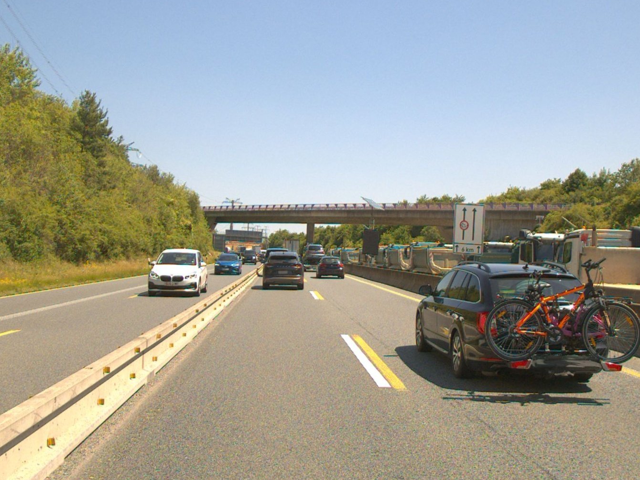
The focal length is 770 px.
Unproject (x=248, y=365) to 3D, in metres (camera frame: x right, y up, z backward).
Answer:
(-0.98, -1.64, -10.59)

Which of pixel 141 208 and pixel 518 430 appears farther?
pixel 141 208

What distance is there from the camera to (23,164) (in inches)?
1849

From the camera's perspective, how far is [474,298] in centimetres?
874

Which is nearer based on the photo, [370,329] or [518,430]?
[518,430]

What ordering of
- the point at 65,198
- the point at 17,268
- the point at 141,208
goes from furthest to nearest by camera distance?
the point at 141,208 > the point at 65,198 > the point at 17,268

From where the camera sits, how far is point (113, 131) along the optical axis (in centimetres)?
6731

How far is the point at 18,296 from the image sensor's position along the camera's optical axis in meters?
24.3

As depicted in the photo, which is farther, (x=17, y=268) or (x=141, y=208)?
(x=141, y=208)

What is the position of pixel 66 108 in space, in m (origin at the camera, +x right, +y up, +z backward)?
(-21.11, 10.43, -63.91)

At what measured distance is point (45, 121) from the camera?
52549 millimetres

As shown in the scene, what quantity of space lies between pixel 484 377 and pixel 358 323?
8.17 m

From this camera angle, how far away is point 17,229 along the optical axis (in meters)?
36.8

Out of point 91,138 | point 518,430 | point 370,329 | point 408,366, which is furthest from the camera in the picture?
point 91,138

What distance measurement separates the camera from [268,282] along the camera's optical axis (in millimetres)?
33383

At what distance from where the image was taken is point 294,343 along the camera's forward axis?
1320 cm

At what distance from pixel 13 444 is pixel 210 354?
23.4 ft

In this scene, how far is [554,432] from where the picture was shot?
762 centimetres

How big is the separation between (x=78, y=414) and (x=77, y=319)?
1144cm

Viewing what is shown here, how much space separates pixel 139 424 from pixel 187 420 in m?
0.43

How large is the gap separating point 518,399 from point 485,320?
90 cm

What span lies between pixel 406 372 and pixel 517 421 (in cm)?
300

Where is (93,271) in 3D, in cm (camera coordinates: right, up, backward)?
(-1268, -166, -4303)
